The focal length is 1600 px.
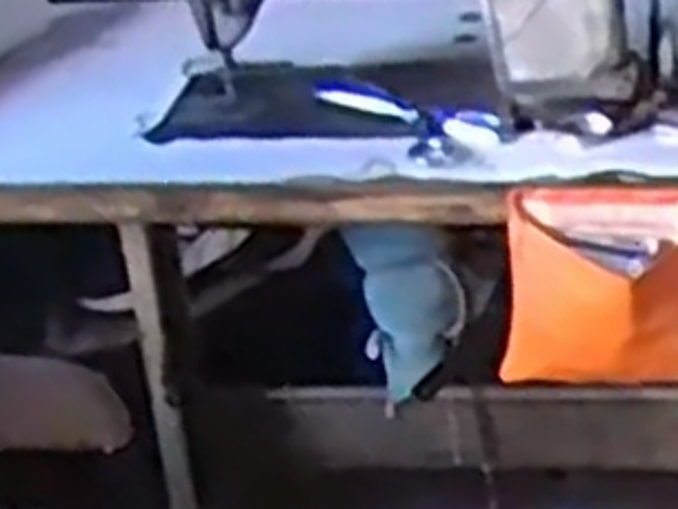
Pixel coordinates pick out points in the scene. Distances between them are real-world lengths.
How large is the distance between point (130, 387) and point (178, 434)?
0.482 feet

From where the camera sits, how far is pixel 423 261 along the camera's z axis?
1.60 m

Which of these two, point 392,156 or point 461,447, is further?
point 461,447

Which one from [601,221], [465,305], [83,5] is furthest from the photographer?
[83,5]

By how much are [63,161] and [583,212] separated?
0.53 meters

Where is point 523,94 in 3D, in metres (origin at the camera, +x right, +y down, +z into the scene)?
(0.177, -0.153, 1.549)

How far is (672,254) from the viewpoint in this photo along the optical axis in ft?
4.73

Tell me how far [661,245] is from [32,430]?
0.63 m

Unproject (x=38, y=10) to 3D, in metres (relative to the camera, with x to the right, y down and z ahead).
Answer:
(-0.375, -0.305, 2.018)

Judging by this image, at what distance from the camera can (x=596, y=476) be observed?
2254 mm

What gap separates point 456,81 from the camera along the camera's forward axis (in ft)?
6.45

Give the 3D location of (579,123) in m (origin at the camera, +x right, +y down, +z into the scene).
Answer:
(0.233, -0.127, 1.565)

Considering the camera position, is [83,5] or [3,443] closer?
[3,443]

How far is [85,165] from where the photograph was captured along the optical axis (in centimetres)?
163.8

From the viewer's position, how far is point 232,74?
1.73 m

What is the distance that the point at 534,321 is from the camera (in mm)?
1545

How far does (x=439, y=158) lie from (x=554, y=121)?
0.12 metres

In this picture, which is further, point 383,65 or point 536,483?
point 536,483

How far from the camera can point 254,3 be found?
5.322 feet

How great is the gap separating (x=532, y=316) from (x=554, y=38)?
0.884 feet

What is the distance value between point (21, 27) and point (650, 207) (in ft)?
2.86

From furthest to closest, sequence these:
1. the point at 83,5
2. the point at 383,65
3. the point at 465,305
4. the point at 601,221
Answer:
1. the point at 83,5
2. the point at 383,65
3. the point at 465,305
4. the point at 601,221

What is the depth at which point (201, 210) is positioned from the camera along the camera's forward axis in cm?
159.8
